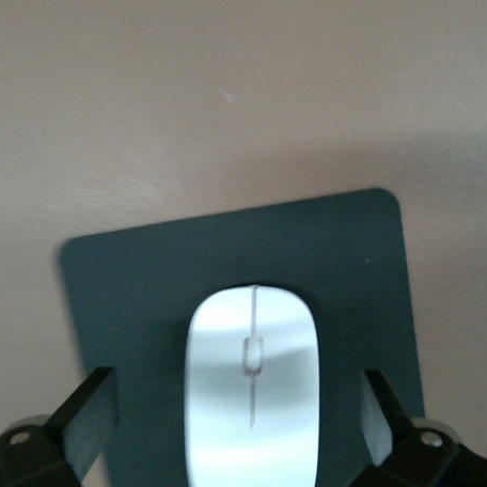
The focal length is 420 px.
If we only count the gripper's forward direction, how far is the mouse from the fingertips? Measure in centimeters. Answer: 0.7
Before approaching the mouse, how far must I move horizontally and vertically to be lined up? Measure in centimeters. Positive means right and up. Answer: 0.5, -0.6
